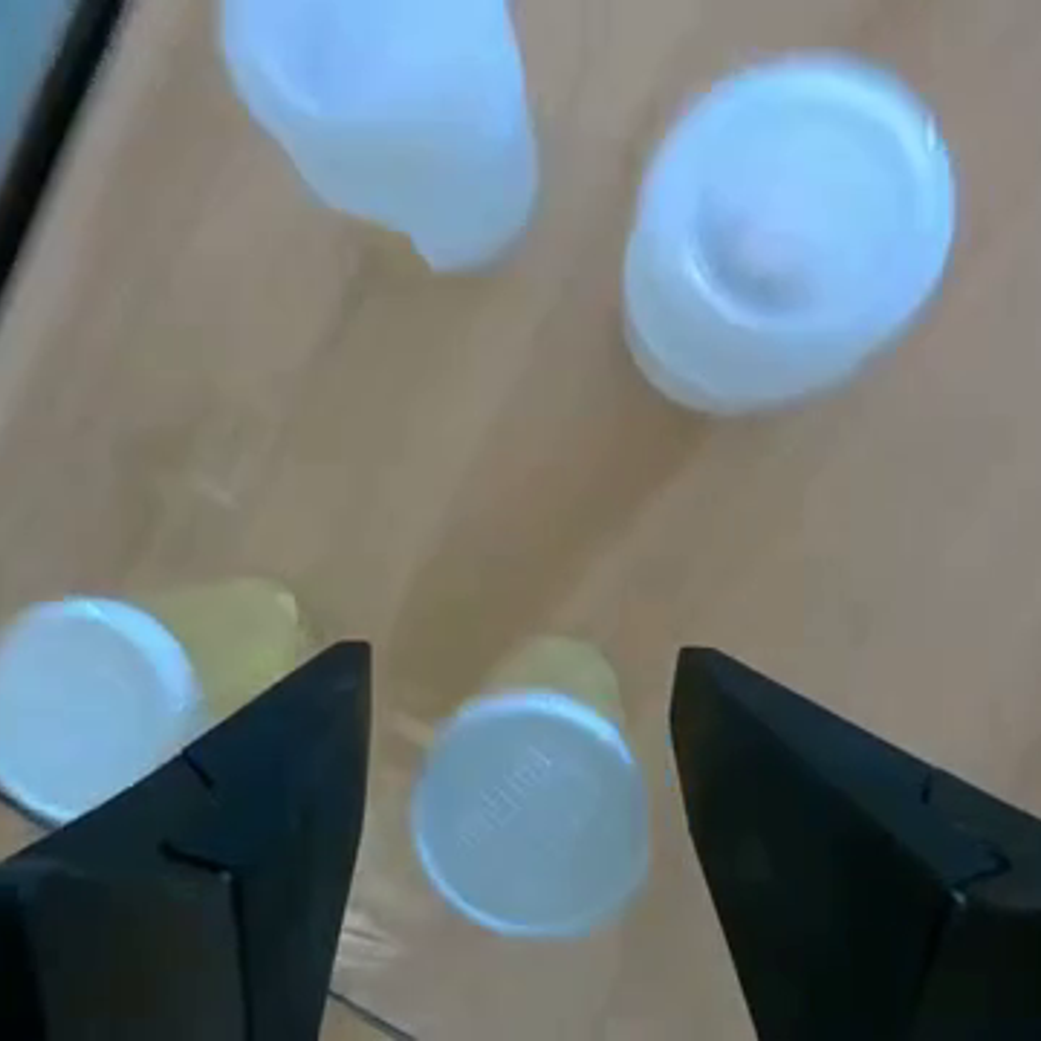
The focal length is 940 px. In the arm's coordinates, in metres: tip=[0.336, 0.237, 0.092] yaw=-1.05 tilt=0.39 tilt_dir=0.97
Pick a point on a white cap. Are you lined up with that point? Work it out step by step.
White cap: at (527, 814)
Going straight down, the gripper lands at: (528, 691)
Gap right in the image ≈ 0.000 m
Gap up in the image ≈ -0.013 m
Image right, in the arm's axes = (cos(yaw), sin(yaw)) = (cos(-1.05), sin(-1.05)) = (0.498, -0.867)
Image up, in the arm's axes = (-sin(yaw), cos(yaw)) = (0.867, 0.498)
Move = gap right × image right + gap up × image up = 0.000 × (0.498, -0.867) + (-0.013) × (0.867, 0.498) = (-0.011, -0.006) m
New position = tip + move = (0.336, 0.237) + (-0.011, -0.006) = (0.325, 0.231) m
Length of the move = √((-0.011)² + (-0.006)²) = 0.013 m
Lined up (within 0.02 m)? 0.013 < 0.02, so yes
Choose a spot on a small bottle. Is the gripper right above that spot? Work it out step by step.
Small bottle: at (790, 241)
Going straight down, the gripper lands at: (528, 691)
Gap right in the image ≈ 0.028 m
Gap up in the image ≈ 0.049 m
Image right, in the arm's axes = (cos(yaw), sin(yaw)) = (cos(-1.05), sin(-1.05)) = (0.498, -0.867)
Image up, in the arm's axes = (-sin(yaw), cos(yaw)) = (0.867, 0.498)
Move = gap right × image right + gap up × image up = 0.028 × (0.498, -0.867) + 0.049 × (0.867, 0.498) = (0.056, 0.000) m
New position = tip + move = (0.336, 0.237) + (0.056, 0.000) = (0.392, 0.237) m
Length of the move = √(0.056² + 0.000²) = 0.056 m
Lined up (within 0.02 m)? 0.056 ≥ 0.02, so no
